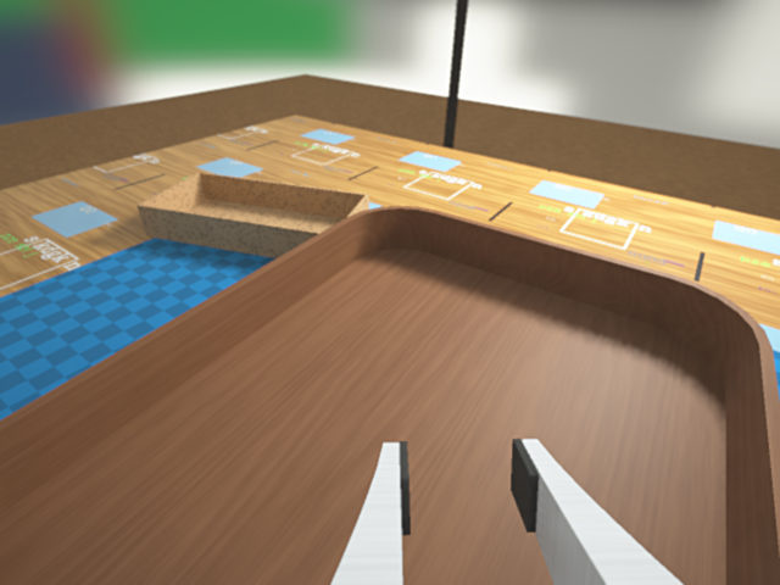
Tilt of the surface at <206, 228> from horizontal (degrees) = 90°
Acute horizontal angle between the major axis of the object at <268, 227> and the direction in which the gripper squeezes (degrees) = 16°
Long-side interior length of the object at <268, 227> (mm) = 156mm
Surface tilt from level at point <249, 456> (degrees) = 0°
